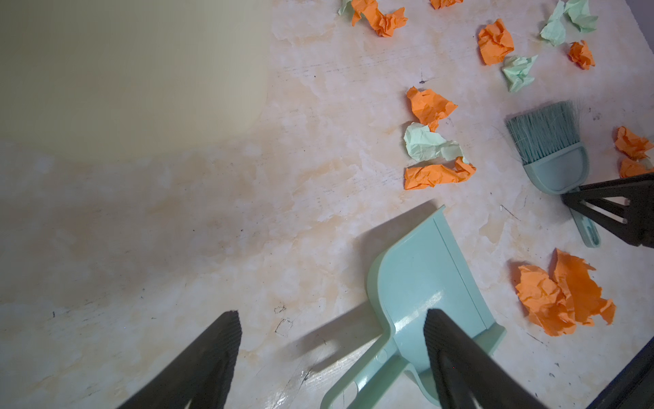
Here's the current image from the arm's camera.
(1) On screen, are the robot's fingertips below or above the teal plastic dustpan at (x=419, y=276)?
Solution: Below
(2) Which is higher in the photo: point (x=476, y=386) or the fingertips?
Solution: The fingertips
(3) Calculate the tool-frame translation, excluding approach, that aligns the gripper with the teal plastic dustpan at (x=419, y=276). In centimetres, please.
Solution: Right 9.7 centimetres and down 9.4 centimetres
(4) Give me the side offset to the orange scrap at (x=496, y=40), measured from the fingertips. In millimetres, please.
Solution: Right 244 millimetres
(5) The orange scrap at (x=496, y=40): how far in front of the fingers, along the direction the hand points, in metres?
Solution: 0.321 metres
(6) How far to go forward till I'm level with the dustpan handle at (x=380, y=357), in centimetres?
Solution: 5.1 centimetres
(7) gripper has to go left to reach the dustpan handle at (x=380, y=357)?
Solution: No
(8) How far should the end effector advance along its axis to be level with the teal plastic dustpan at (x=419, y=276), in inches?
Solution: 4.7 inches
